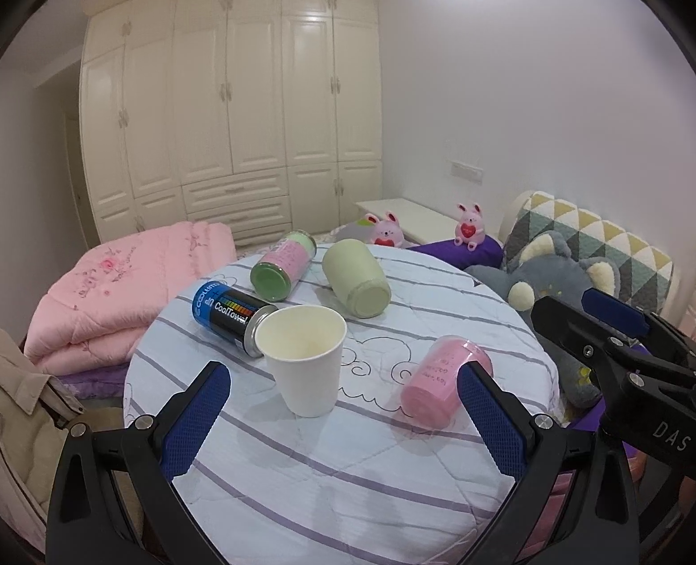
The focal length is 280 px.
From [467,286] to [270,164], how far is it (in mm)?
1792

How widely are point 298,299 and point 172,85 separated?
1952 millimetres

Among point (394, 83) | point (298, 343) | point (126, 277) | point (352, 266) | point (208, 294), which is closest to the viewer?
point (298, 343)

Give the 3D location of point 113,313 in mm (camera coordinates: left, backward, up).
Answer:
(718, -610, -94)

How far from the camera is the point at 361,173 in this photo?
2103mm

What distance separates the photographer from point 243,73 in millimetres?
1392

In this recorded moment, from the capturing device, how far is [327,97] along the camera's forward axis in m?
1.71

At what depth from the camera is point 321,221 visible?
2160 mm

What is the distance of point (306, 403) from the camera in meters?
0.22

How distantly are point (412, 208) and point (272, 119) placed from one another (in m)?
1.16

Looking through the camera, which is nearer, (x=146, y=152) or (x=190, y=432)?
(x=190, y=432)

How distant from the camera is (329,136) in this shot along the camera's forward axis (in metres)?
1.87

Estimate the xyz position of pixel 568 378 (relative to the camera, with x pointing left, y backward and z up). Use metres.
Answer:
(-0.582, -0.517, -0.251)

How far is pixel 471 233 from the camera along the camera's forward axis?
893 millimetres

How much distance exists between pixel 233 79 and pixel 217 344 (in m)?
1.93

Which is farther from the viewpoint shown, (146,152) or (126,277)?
(146,152)

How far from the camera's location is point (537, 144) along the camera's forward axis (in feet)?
2.85

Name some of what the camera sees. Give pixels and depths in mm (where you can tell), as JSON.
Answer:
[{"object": "green lid", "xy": [271, 282], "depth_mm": 384}, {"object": "white paper cup", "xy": [306, 357]}, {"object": "pale green cup", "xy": [355, 278], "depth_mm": 350}, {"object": "pink cup", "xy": [442, 381], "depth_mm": 203}, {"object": "pink quilt", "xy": [121, 289], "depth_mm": 708}, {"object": "round striped table", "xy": [330, 477], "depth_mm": 179}]
